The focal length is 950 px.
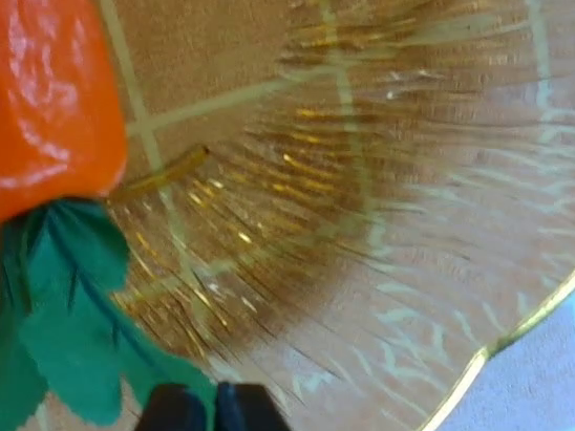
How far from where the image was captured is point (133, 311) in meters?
0.22

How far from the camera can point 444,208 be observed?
0.23 metres

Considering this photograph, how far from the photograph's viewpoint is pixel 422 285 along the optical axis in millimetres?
230

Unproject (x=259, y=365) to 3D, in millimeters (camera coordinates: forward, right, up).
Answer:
(230, -7, -36)

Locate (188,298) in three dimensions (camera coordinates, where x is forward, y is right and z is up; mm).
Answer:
(223, -23, -20)

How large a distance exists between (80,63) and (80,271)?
0.04m

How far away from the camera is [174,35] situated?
0.682 ft

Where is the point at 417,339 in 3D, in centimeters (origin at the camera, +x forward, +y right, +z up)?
(23.1, 3.1, -3.0)

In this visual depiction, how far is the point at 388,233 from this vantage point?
0.23 m

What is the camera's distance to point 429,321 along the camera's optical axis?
0.757 ft

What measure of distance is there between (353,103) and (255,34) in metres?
0.03

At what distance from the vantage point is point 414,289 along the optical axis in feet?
0.76

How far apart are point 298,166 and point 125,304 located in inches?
2.05

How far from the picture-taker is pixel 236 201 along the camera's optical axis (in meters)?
0.22

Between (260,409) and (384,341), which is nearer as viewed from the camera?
(260,409)

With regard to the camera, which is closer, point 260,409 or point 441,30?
point 260,409

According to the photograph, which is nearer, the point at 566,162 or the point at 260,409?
the point at 260,409

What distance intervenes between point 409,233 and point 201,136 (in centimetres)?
5.5

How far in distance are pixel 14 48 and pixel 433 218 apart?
4.23 inches

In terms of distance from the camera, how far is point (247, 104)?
217 millimetres

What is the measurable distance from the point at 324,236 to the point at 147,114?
0.168 ft
